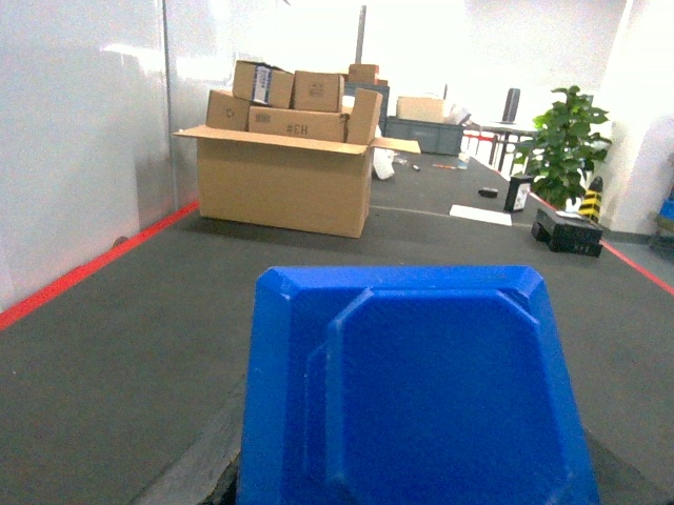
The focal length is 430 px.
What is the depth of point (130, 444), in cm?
46.8
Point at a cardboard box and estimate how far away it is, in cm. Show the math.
Pixel: (260, 83)
Edges: (234, 77), (291, 90)
Apparent size = sqrt((291 - 234)**2 + (90 - 77)**2) = 58 px
Actual size ~ 15.2 cm
Depth = focal length * actual size / apparent size = 430 * 15.2 / 58 = 112.7 cm
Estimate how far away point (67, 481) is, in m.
0.42
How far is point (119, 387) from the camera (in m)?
0.55
